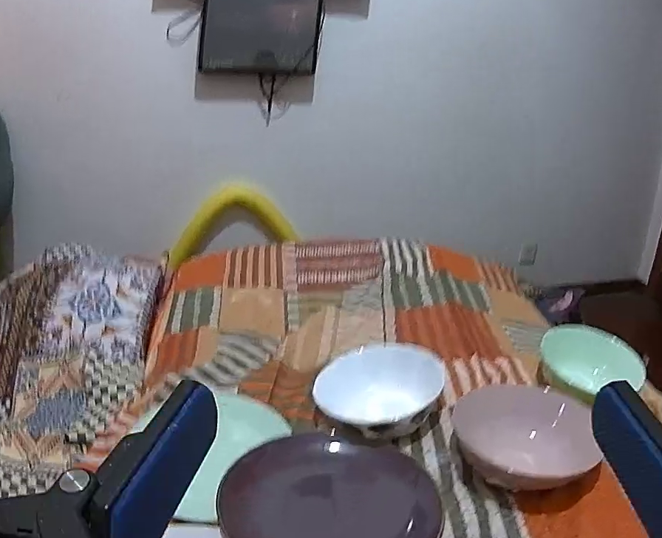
- What is the depth value of the green bowl at pixel column 590, row 360?
- 52.0 cm.
- Looking at this photo, is the patterned quilt at pixel column 50, row 324 or the dark purple plate at pixel column 330, row 510 farther from where the picture was taken?
- The patterned quilt.
- Taking 96 cm as the threshold, is the white bowl at pixel column 378, row 394 beyond it from the camera? Reply YES or NO.
- NO.
- 20 cm: is the pink bowl at pixel column 524, row 434 farther than that from the camera? Reply YES or NO.
- YES.
- How far away does pixel column 278, row 174 sit from the point where this was shot?
- 157.9 cm.
- Depth of pixel column 574, row 234 from the viewer?
- 195.1 cm.
